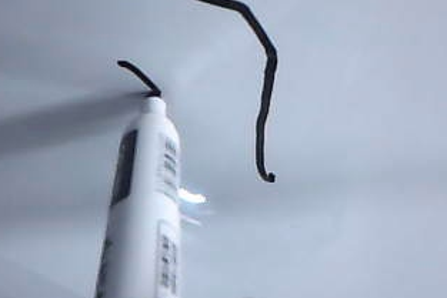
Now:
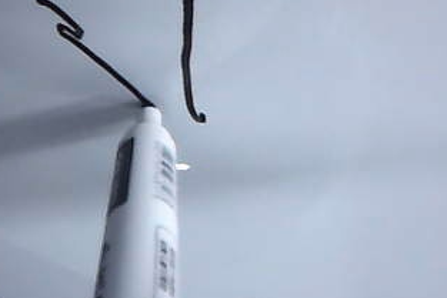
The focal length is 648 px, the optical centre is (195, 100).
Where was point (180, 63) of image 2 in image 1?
[255, 128]
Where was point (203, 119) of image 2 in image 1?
[272, 178]
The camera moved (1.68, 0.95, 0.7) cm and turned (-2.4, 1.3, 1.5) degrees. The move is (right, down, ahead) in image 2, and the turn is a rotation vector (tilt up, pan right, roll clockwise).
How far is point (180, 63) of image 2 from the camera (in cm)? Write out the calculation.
Same point in image 1: (255, 128)
Lens distortion: small
Corrected for the turn = (255, 128) rotated by (2.4, -1.3, -1.5) degrees = (241, 99)
Parallax in x = 241 - 180 = 61 px
Pixels from centre = 241 - 195 = 46 px
Depth = (focal length · move right - pixels from centre · move ahead) / parallax = (648 · 1.68 - 46 · 0.7) / 61 = (1088.64 - 32.2) / 61 = 1056.44 / 61 = 17.3 cm
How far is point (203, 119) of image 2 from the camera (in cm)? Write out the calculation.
Same point in image 1: (272, 178)
Lens distortion: small
Corrected for the turn = (272, 178) rotated by (2.4, -1.3, -1.5) degrees = (258, 149)
Parallax in x = 258 - 203 = 55 px
Pixels from centre = 258 - 195 = 63 px
Depth = (focal length · move right - pixels from centre · move ahead) / parallax = (648 · 1.68 - 63 · 0.7) / 55 = (1088.64 - 44.1) / 55 = 1044.54 / 55 = 19.0 cm
